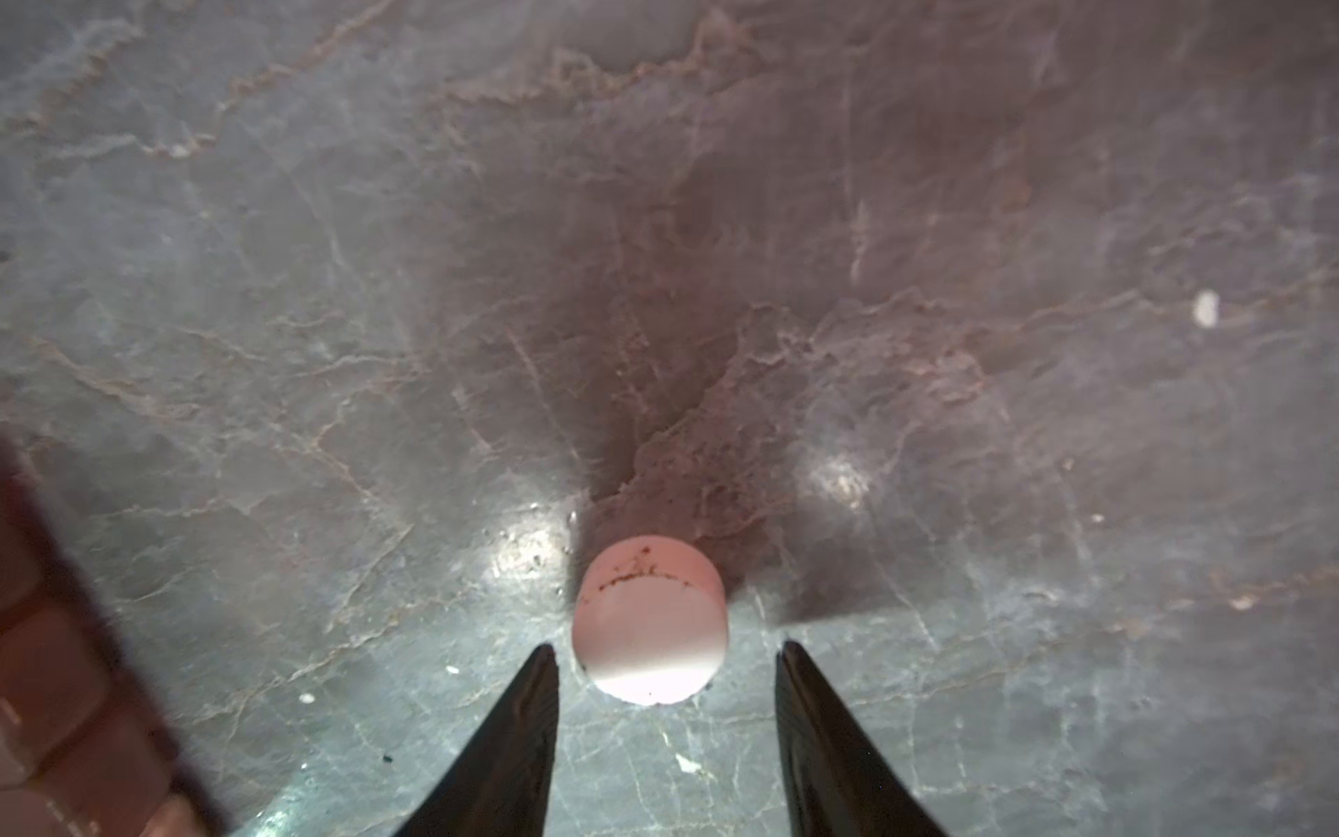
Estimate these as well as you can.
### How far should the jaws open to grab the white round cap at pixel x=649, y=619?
3.0 cm

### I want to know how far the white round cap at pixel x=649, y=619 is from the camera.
9.1 cm

